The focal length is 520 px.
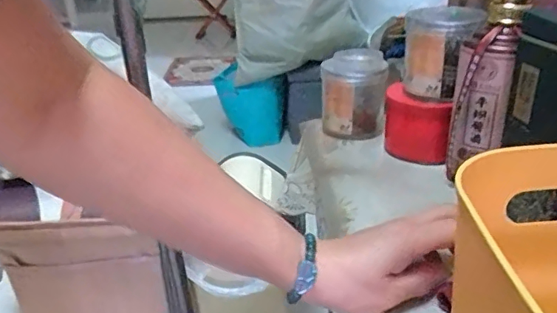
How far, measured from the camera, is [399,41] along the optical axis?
5.976 feet

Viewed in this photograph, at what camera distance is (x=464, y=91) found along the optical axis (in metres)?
0.512

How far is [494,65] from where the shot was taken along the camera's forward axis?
486mm

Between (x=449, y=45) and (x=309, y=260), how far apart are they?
1.026ft

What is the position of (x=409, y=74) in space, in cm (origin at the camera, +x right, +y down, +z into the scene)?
(14.9, -9.2, 60.3)

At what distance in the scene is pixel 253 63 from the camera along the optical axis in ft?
6.392

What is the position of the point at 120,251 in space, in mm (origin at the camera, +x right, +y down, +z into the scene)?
(-283, 170, 917)

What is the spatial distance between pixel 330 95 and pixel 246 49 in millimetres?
1357

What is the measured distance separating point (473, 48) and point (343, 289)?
0.936 feet

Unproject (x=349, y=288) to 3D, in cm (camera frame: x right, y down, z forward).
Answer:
(4.9, 9.2, 35.7)

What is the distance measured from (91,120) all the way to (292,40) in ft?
5.265

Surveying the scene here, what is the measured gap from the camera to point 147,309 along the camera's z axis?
98.4cm

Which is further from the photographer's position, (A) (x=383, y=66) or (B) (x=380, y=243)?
(A) (x=383, y=66)

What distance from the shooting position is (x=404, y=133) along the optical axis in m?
0.624

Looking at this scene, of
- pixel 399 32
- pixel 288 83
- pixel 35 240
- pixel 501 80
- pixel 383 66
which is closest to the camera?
pixel 501 80

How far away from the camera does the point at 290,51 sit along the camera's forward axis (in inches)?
73.51

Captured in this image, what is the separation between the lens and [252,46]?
194.5 centimetres

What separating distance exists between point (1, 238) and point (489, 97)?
0.794 meters

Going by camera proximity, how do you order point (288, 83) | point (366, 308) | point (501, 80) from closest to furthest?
point (366, 308) → point (501, 80) → point (288, 83)

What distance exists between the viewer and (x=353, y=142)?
0.671 meters

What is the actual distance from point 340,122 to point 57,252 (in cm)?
55.4

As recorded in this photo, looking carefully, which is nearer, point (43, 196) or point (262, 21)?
point (43, 196)
